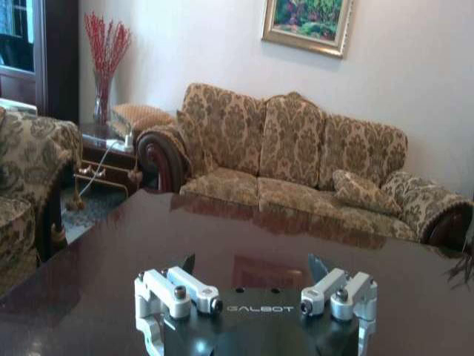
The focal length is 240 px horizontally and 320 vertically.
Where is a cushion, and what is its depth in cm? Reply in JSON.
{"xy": [293, 129], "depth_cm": 216.0}
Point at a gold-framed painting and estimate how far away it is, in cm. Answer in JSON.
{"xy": [312, 25], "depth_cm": 230.1}
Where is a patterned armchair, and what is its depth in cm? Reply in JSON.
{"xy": [269, 155], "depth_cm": 216.5}
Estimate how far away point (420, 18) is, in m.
2.27
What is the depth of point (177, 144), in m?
1.65
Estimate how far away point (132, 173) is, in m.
1.65
